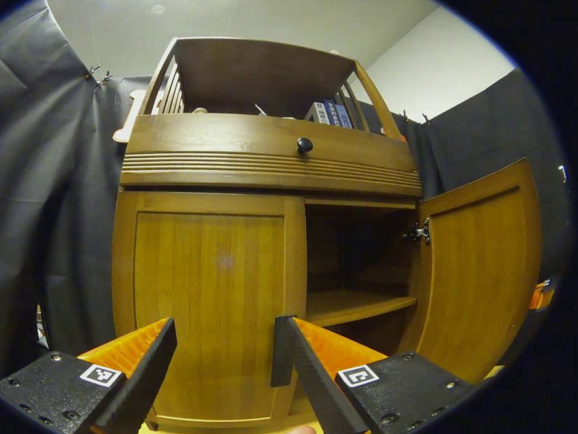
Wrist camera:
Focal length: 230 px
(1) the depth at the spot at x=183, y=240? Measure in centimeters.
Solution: Roughly 25.8 cm from the viewpoint.
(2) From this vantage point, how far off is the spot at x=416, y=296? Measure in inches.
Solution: Maybe 15.6 in.
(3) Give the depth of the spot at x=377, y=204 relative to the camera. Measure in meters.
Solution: It's about 0.387 m away.
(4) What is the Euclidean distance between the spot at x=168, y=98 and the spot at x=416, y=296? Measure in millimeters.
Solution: That's roughly 782 mm.
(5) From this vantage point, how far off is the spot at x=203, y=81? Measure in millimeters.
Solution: Somewhere near 583 mm.
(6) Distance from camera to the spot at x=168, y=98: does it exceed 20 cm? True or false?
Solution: true
